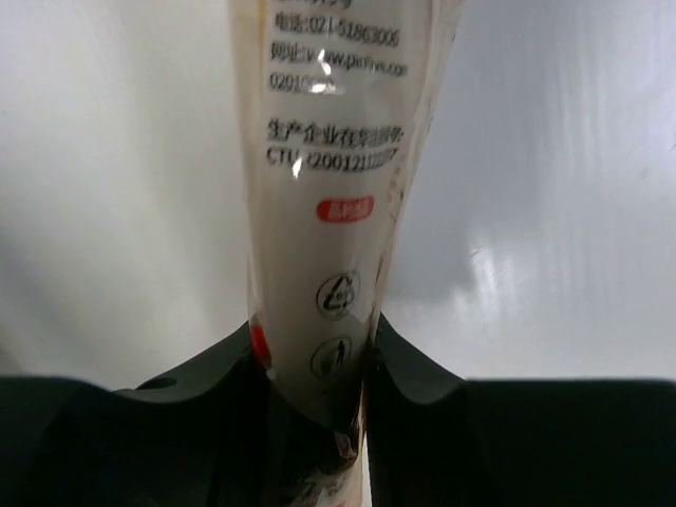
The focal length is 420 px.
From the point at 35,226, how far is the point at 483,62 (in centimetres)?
19.3

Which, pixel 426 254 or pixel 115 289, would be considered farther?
pixel 115 289

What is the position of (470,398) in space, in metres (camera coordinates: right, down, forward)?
(0.011, 0.011, 0.033)

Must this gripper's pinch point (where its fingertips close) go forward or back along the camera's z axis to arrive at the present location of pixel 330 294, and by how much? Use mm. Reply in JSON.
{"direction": "back", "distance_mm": 62}

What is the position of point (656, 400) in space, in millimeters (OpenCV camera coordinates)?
(26, 12, 33)

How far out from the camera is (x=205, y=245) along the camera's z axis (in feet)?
0.545

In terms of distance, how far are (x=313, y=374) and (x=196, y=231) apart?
95mm

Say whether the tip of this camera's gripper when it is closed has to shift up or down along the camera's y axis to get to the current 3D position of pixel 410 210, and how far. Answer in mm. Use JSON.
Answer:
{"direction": "up", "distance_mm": 32}

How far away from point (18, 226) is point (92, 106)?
2.98 inches

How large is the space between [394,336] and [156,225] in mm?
113

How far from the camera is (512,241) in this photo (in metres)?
0.137

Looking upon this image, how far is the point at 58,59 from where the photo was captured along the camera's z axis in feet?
0.487

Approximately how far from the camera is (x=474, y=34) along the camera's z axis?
0.116m

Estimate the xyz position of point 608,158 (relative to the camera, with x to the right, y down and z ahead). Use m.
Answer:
(0.080, -0.029, 0.121)

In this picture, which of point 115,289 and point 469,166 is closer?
point 469,166

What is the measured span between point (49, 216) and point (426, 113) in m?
0.164

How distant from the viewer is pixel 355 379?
0.100m

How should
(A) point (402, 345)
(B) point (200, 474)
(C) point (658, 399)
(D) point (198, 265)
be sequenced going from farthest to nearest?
(D) point (198, 265), (A) point (402, 345), (B) point (200, 474), (C) point (658, 399)

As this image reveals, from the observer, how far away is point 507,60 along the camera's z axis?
0.383 feet

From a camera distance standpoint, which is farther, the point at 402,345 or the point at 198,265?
the point at 198,265

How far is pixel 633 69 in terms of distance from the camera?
111 millimetres

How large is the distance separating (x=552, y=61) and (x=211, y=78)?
105 millimetres

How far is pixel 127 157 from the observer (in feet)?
0.520

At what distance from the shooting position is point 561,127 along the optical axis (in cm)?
12.0

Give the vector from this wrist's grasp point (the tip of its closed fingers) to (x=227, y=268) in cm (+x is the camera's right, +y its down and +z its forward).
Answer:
(-3.9, -1.2, 1.9)

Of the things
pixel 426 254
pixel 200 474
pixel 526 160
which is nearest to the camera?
pixel 200 474

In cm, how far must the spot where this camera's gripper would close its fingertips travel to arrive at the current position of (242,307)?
4.3
